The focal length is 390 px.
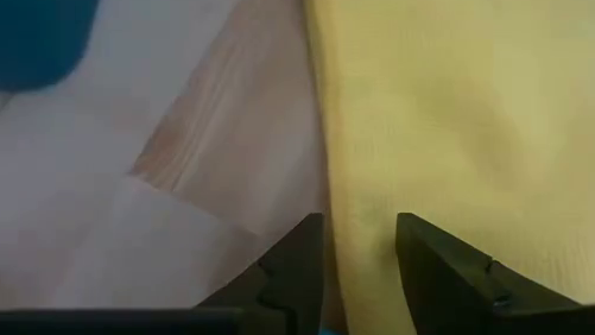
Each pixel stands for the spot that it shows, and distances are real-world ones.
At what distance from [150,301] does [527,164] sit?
0.408 ft

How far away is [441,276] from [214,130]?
8.1cm

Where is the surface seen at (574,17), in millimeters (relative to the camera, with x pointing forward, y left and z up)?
(140, -107, 58)

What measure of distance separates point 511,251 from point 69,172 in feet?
0.449

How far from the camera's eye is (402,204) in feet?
0.388

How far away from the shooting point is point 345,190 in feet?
0.390

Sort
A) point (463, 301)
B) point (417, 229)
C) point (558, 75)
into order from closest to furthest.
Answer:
point (463, 301)
point (417, 229)
point (558, 75)

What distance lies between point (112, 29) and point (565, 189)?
16.1 cm

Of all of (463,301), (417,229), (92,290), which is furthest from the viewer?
(92,290)

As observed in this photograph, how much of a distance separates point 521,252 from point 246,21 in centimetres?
11.8

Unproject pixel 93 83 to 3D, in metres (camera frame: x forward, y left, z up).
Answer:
(0.127, 0.065, 0.027)

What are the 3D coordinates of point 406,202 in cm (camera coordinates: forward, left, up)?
(11.8, -3.4, -1.1)

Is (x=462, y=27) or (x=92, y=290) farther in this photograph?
(x=462, y=27)

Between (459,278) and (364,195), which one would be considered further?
(364,195)

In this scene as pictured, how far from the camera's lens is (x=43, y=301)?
0.362 feet

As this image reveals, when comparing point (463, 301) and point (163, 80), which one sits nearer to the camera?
point (463, 301)

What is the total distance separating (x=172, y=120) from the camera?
0.125 m

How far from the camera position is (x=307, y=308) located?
2.78 inches

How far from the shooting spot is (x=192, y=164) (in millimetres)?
122

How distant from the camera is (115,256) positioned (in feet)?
0.374

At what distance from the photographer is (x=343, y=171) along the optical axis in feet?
0.395

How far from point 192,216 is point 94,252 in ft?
0.094

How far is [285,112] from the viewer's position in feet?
0.418
